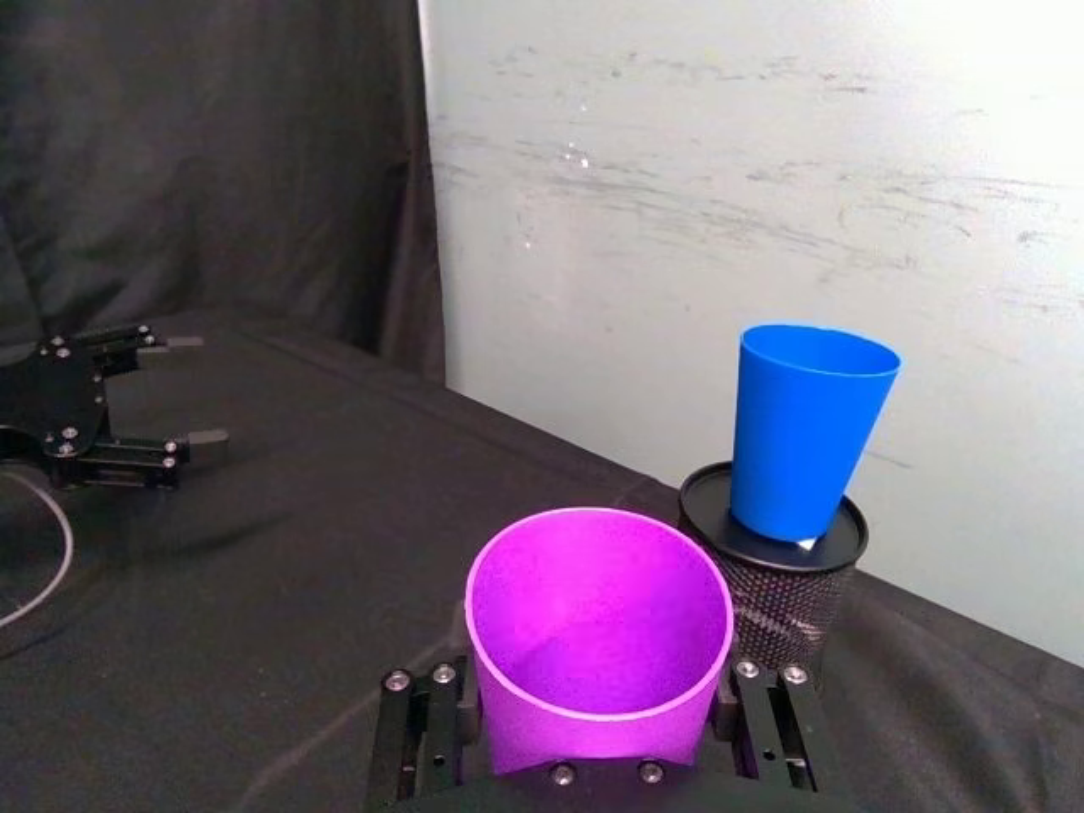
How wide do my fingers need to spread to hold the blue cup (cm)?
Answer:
5.0 cm
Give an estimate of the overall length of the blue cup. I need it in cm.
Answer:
9.5 cm
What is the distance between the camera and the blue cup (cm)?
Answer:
24.7 cm
